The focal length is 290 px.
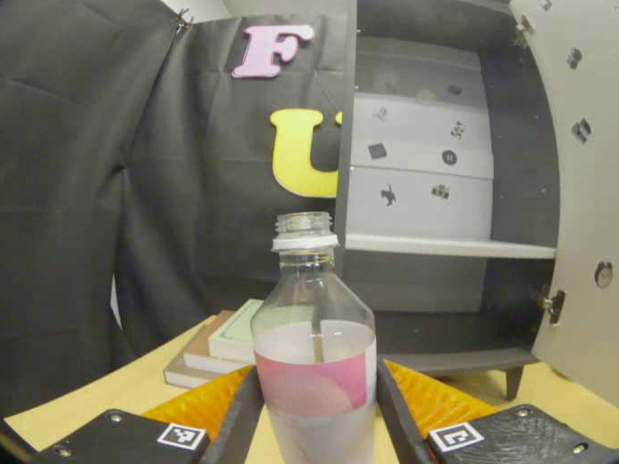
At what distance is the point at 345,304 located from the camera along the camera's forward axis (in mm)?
123

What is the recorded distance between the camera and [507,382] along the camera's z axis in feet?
1.239

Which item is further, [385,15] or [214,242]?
[214,242]

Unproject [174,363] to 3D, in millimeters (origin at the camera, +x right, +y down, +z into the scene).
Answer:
(-281, 312, 495)

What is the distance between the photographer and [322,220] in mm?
133

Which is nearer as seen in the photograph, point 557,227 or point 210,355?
point 557,227

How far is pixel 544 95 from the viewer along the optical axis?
362mm

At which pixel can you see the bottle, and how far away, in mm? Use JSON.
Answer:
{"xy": [316, 363], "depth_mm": 109}

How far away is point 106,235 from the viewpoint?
0.778m

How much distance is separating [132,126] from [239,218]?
0.593 metres

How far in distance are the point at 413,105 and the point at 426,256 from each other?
45.8 cm

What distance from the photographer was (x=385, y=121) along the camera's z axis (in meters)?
0.687

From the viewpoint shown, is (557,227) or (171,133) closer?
(557,227)

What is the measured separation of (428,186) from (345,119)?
0.384 metres

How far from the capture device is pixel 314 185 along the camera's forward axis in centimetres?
86.3

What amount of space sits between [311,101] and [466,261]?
29.89 inches

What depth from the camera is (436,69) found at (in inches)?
25.98

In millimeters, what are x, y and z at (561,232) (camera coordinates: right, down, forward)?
(421, 5, 345)
